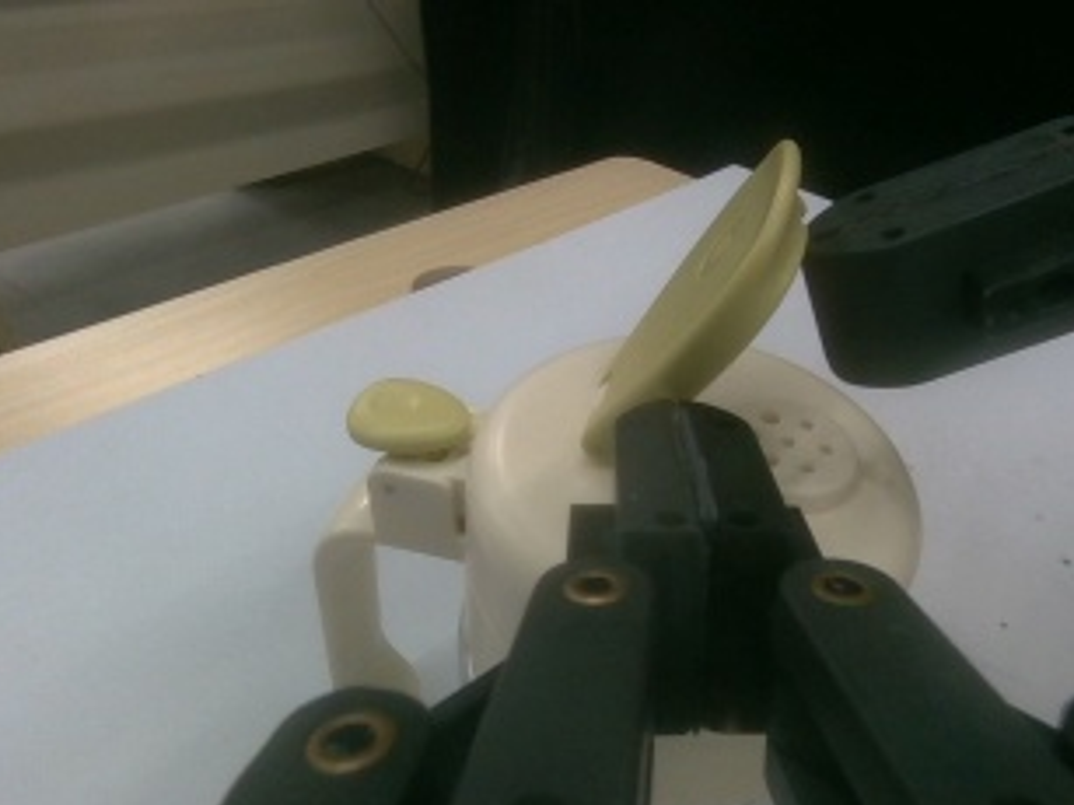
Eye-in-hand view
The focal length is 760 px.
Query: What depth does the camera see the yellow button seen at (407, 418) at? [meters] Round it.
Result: about 0.14 meters
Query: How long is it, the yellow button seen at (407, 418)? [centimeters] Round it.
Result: about 2 centimeters
